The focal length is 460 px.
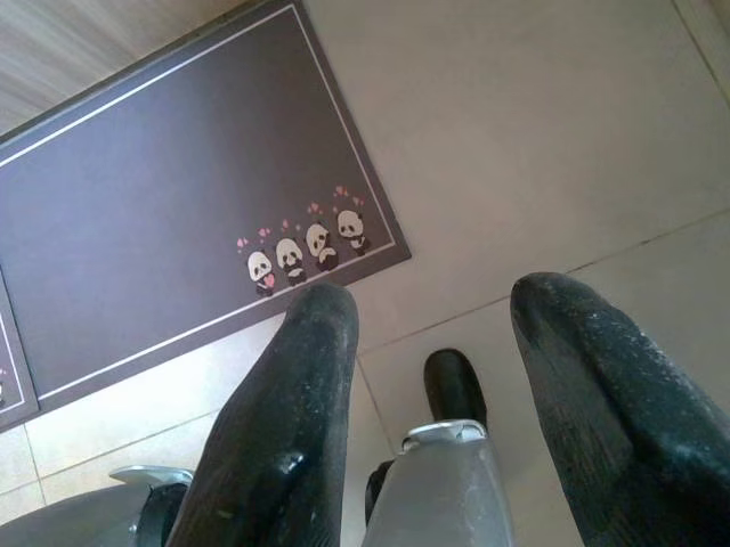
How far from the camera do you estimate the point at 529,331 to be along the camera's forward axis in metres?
0.09

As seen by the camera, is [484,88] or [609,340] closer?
[609,340]

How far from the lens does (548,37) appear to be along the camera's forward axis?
2.083 feet

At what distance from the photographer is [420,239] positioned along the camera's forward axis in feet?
2.13

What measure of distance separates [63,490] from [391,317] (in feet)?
1.94

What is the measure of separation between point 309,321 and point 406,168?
0.60 metres

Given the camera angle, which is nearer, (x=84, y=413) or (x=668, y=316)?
(x=668, y=316)

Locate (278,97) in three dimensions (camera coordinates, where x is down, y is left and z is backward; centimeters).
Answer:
(-25.9, 12.9, -69.5)

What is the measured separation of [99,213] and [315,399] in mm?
811

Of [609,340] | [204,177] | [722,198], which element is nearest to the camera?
[609,340]

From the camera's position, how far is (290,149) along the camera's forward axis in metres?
0.69

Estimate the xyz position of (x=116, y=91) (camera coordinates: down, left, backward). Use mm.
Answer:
(-290, 403, -749)

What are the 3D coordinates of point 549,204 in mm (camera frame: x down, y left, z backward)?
(-87, -250, -622)

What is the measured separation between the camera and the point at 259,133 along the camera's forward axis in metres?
0.70

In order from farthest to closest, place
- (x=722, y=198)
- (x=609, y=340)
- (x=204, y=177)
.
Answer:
(x=204, y=177) > (x=722, y=198) > (x=609, y=340)

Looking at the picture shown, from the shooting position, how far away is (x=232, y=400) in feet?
0.20

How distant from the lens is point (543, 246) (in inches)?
24.43

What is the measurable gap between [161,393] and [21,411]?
0.25 m

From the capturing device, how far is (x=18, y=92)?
70.0 cm

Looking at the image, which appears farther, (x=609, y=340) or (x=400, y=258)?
(x=400, y=258)

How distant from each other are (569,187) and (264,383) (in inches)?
25.23

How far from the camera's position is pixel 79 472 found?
72.6cm

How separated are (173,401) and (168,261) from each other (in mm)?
215
